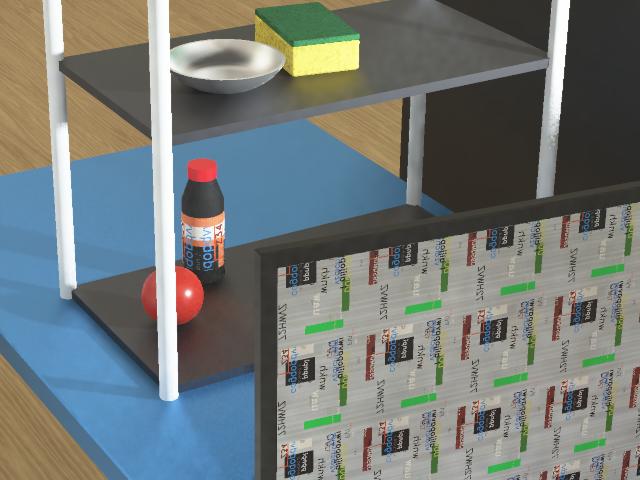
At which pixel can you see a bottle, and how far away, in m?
[203,222], 1.693 m

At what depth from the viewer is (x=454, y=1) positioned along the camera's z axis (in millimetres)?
2127

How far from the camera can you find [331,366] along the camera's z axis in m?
0.84

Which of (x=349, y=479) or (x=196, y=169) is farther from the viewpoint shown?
(x=196, y=169)

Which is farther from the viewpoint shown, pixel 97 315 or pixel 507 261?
pixel 97 315

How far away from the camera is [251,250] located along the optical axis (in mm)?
1795

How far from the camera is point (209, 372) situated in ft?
5.11

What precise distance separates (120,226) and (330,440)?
3.400ft

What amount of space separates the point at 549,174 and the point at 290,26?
30.9cm

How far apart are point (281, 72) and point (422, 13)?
9.36 inches

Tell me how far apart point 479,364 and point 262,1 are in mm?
4600

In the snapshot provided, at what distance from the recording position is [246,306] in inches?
66.09

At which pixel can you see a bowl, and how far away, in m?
(225,64), 1.576 m

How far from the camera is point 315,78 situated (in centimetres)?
156.3

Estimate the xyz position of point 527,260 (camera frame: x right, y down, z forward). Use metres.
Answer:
(0.109, 0.011, 0.869)

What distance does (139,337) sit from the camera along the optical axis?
161.7cm

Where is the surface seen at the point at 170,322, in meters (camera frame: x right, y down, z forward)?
(-0.135, 0.075, 1.495)

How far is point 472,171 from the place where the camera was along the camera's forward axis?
2.17 m
